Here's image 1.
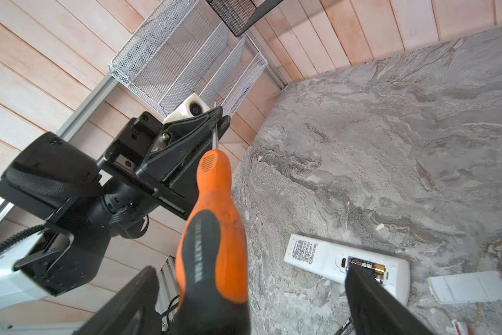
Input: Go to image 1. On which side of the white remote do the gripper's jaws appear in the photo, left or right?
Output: left
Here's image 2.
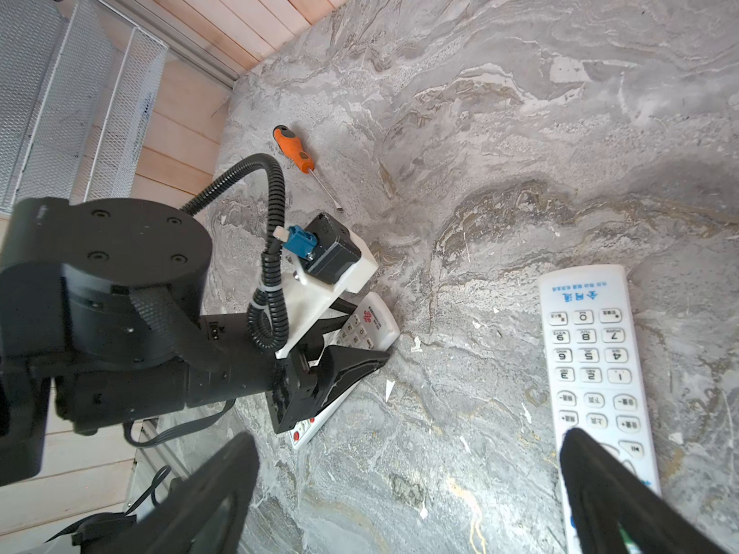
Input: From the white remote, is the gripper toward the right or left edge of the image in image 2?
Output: left
